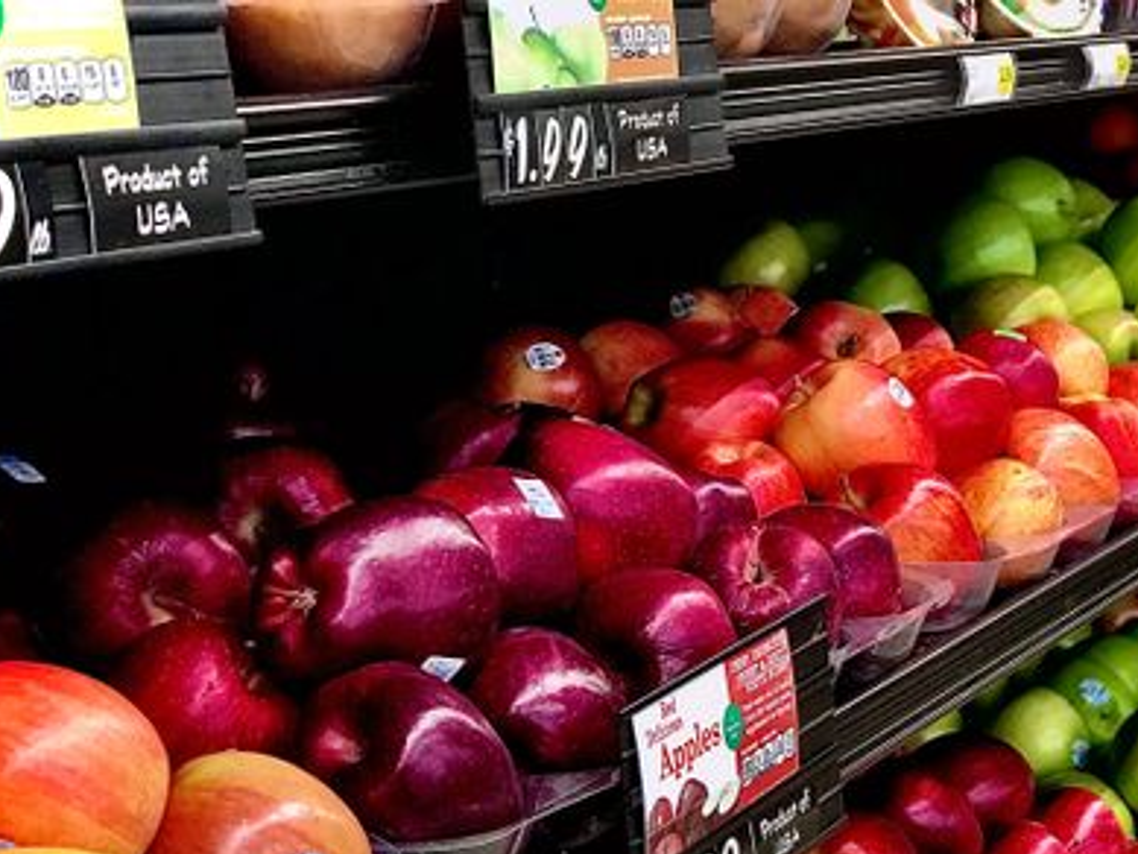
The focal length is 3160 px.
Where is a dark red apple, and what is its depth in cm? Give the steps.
Pixel: (378, 589)
Edges: (255, 615), (490, 565)
Span in the image = sqrt((490 - 255)^2 + (615 - 565)^2) = 240 px
Physical span ≈ 8.8 cm
Distance from the camera = focal length * physical span / span in the image = 3160 * 8.8 / 240 = 115.9 cm
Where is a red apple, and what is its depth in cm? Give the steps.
Pixel: (411, 756)
Edges: (311, 700), (522, 814)
Span in the image = sqrt((522 - 311)^2 + (814 - 700)^2) = 240 px
Physical span ≈ 8.5 cm
Distance from the camera = focal length * physical span / span in the image = 3160 * 8.5 / 240 = 111.9 cm
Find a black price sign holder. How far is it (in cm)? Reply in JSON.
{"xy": [729, 779], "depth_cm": 119.5}
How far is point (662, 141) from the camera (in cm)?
120.5
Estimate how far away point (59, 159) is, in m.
0.988
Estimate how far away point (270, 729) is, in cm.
114.1
